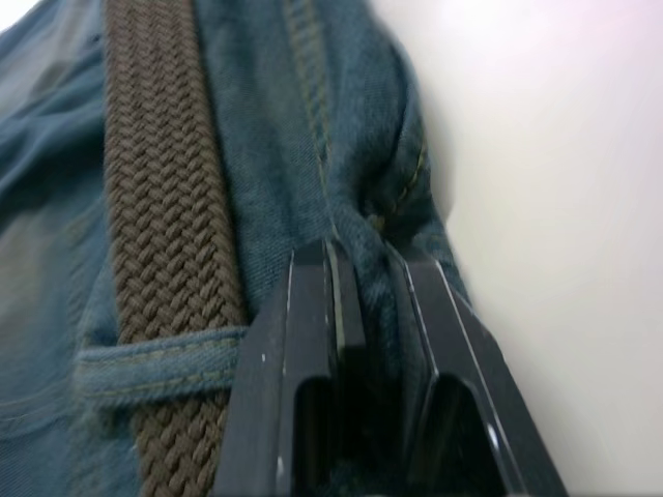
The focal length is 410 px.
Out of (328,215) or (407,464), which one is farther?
(328,215)

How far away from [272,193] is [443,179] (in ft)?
0.15

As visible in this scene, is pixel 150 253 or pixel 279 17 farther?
pixel 279 17

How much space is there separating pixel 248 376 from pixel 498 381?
37 millimetres

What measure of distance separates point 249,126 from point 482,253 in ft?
0.26

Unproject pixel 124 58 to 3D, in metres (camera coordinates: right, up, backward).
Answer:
(-0.073, 0.068, -0.146)

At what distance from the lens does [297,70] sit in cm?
13.0

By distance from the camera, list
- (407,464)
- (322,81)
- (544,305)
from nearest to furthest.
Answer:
(407,464) < (544,305) < (322,81)

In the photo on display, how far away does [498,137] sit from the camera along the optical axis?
0.358ft

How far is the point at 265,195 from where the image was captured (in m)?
0.11

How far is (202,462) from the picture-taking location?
75 millimetres

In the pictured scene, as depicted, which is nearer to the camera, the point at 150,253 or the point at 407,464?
the point at 407,464

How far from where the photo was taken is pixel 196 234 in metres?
0.10

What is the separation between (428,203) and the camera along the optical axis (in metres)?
0.10

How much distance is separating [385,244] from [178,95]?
9.2cm

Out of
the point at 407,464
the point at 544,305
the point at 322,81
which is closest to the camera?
the point at 407,464

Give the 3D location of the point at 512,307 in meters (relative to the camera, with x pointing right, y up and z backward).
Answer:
(0.043, -0.014, -0.093)

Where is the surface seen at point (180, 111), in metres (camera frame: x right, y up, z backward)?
(-0.047, 0.043, -0.130)

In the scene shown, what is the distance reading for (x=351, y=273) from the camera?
7.5 centimetres

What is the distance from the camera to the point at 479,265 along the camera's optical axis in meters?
0.10

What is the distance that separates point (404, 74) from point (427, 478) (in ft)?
0.32

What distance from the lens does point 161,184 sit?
0.12 meters

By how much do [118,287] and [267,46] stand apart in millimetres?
95
